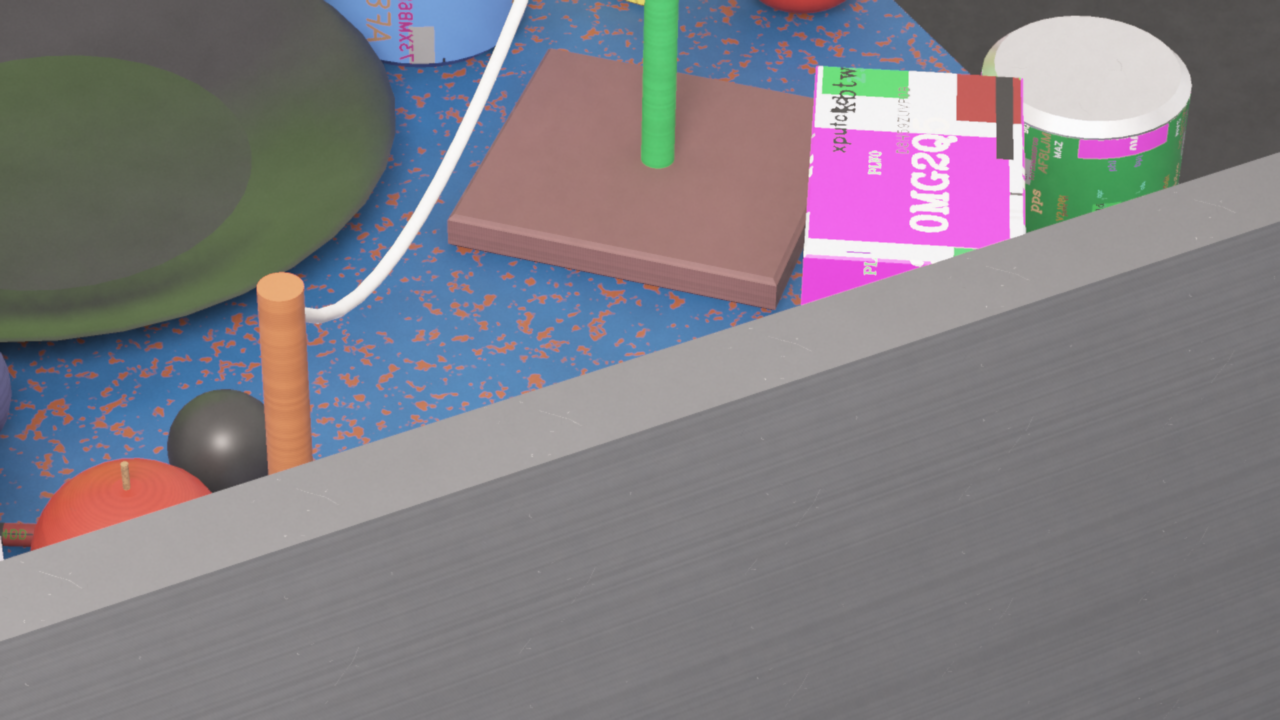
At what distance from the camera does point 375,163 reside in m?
1.372

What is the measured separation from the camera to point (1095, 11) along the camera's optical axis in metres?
2.675

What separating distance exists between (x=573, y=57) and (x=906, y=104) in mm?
314

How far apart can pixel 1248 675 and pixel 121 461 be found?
47.0 cm

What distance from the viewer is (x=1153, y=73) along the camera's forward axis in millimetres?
1277

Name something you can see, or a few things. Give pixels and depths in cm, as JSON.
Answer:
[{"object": "ball", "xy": [220, 439], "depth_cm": 122.9}]

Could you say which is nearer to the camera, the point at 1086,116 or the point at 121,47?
the point at 1086,116

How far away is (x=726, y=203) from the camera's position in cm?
137.2

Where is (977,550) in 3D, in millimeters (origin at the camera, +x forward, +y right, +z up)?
(758, 71, -40)

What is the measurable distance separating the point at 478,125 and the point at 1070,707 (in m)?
0.670

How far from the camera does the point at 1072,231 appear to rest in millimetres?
739

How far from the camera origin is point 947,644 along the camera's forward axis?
772 mm

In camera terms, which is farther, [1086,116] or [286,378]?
[1086,116]

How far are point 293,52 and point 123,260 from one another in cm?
13.5

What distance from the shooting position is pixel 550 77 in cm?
143.5

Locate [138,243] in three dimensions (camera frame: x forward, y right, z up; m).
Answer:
(1.364, -0.189, 0.044)

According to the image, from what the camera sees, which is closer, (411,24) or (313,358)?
(313,358)

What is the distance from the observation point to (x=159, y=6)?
1473 millimetres
